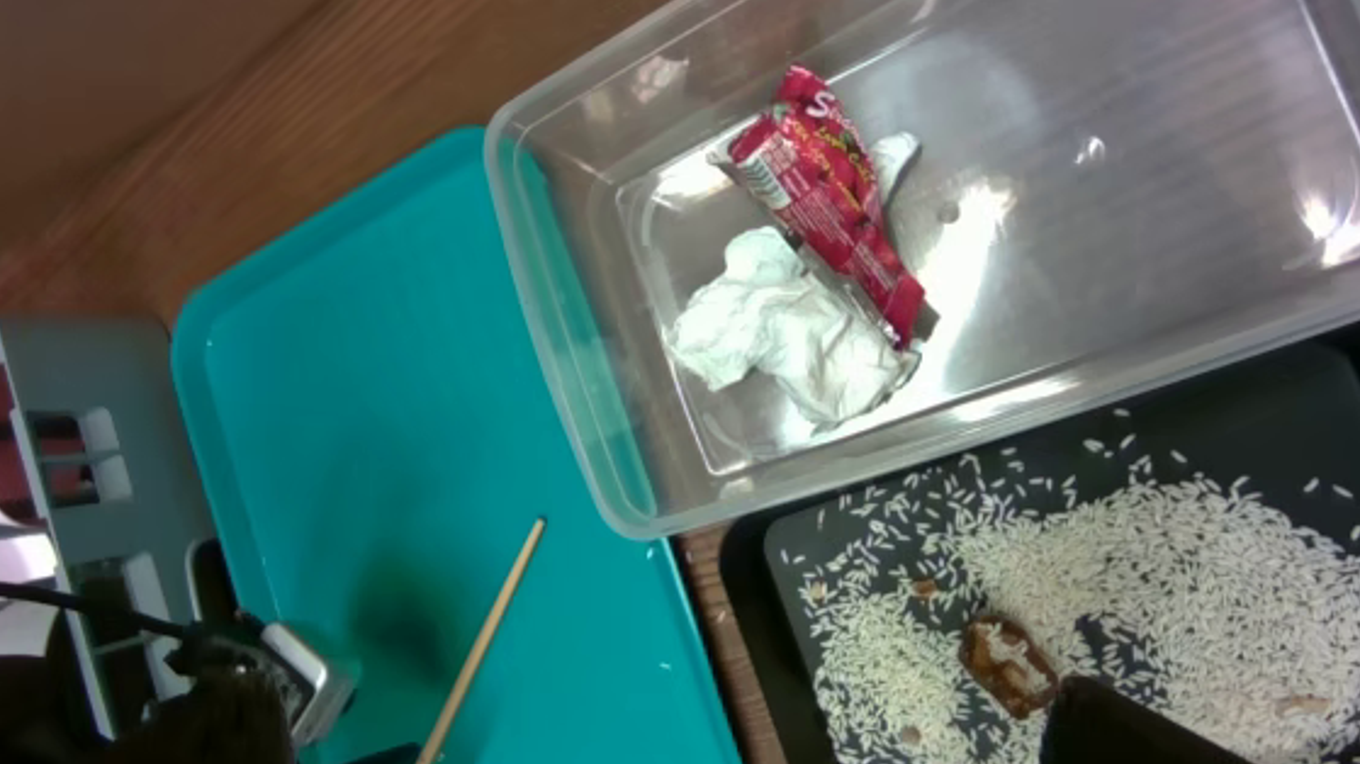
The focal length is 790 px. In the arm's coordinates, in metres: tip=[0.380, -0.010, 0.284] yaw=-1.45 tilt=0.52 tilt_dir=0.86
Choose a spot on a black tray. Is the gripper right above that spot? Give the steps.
Black tray: pixel (1327, 409)
Where the gripper would land: (890, 475)
Error right in the image ≈ 0.161 m
Error up in the image ≈ 0.033 m
Image right, in the arm's axes = (cos(yaw), sin(yaw)) = (cos(-1.45), sin(-1.45)) = (0.121, -0.993)
Image up, in the arm's axes = (-sin(yaw), cos(yaw)) = (0.993, 0.121)
Move = error right × image right + error up × image up = 0.161 × (0.121, -0.993) + 0.033 × (0.993, 0.121) = (0.052, -0.156) m
Goal = tip + move = (0.380, -0.010) + (0.052, -0.156) = (0.432, -0.166) m
Distance to move = √(0.052² + (-0.156)²) = 0.164 m
Lined up (within 0.02 m)? 0.164 ≥ 0.02, so no
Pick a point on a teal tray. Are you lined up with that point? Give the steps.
Teal tray: pixel (385, 453)
Where the gripper would land: (890, 475)
Error right in the image ≈ -0.294 m
Error up in the image ≈ -0.002 m
Image right, in the arm's axes = (cos(yaw), sin(yaw)) = (cos(-1.45), sin(-1.45)) = (0.121, -0.993)
Image up, in the arm's axes = (-sin(yaw), cos(yaw)) = (0.993, 0.121)
Move = error right × image right + error up × image up = -0.294 × (0.121, -0.993) + (-0.002) × (0.993, 0.121) = (-0.038, 0.292) m
Goal = tip + move = (0.380, -0.010) + (-0.038, 0.292) = (0.342, 0.282) m
Distance to move = √((-0.038)² + 0.292²) = 0.294 m
Lined up (within 0.02 m)? 0.294 ≥ 0.02, so no
